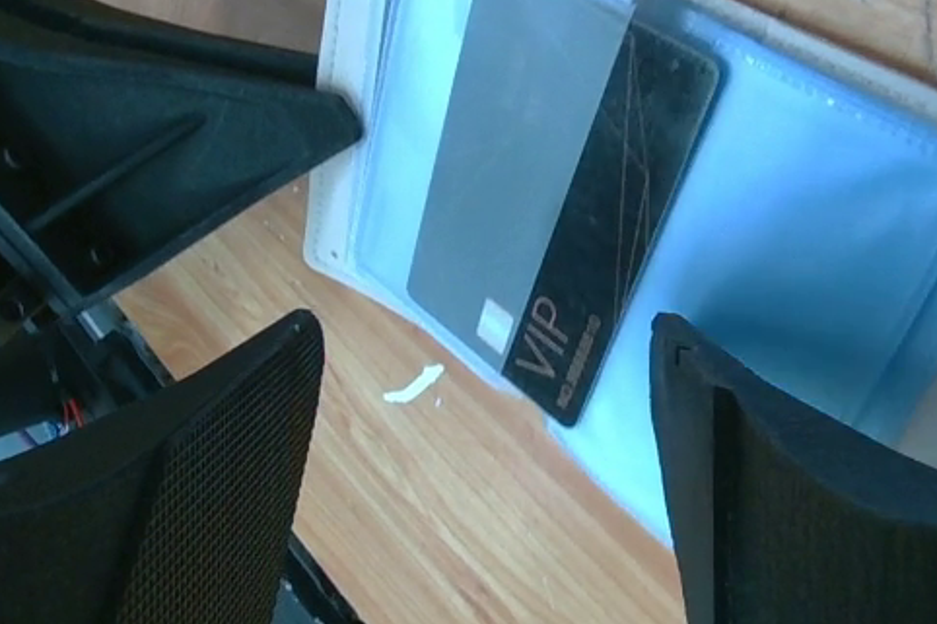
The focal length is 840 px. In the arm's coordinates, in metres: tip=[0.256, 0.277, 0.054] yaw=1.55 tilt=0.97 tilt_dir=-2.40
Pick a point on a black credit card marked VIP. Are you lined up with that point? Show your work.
Black credit card marked VIP: at (568, 218)
Spot straight below the gripper: (581, 299)
Gap right in the picture ≈ -0.002 m
Gap up in the picture ≈ 0.017 m
Picture right, in the arm's axes = (cos(yaw), sin(yaw)) = (cos(1.55), sin(1.55)) = (0.021, 1.000)
Picture up, in the arm's axes = (-sin(yaw), cos(yaw)) = (-1.000, 0.021)
Move = gap right * picture right + gap up * picture up = -0.002 * (0.021, 1.000) + 0.017 * (-1.000, 0.021) = (-0.017, -0.002) m
Goal = tip + move = (0.256, 0.277) + (-0.017, -0.002) = (0.239, 0.275) m
Length of the move = sqrt((-0.017)^2 + (-0.002)^2) = 0.017 m
Lined up (within 0.02 m)? 0.017 < 0.02, so yes
